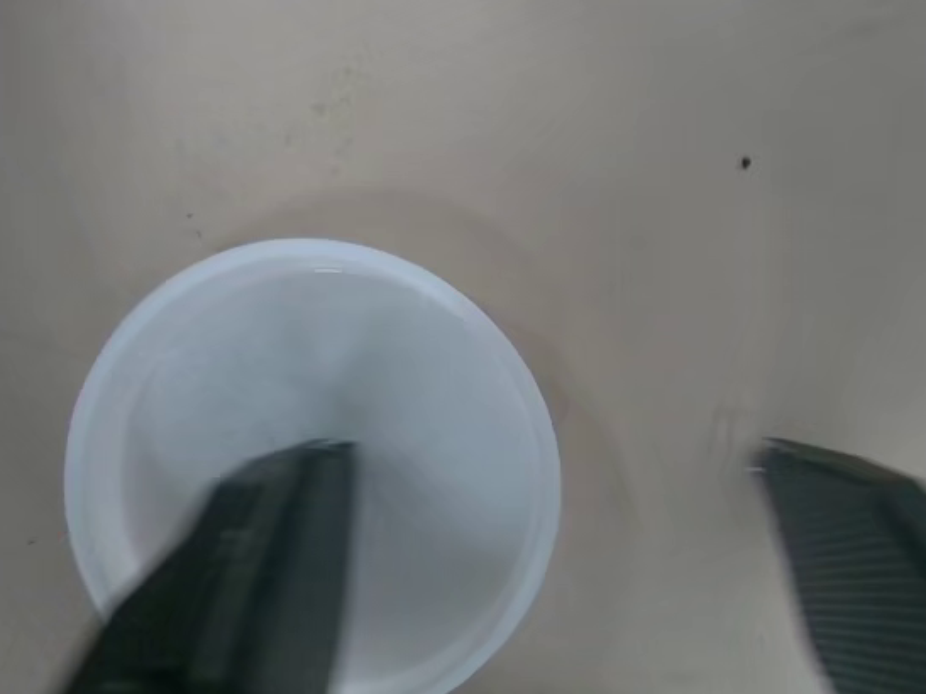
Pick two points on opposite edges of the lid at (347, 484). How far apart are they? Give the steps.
True size ≈ 7.3 cm
Opposite edges: (96, 359), (541, 581)
Size in the image = √((541 - 96)² + (581 - 359)²) = 497 px
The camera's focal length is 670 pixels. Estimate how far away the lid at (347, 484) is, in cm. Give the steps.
Distance = focal length · true size / size in the image = 670 · 7.3 / 497 = 9.8 cm
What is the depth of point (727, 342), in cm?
9.7
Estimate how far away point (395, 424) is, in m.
0.10
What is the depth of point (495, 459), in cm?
9.7
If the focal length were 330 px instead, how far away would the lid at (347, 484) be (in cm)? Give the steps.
Distance = focal length · true size / size in the image = 330 · 7.3 / 497 = 4.8 cm
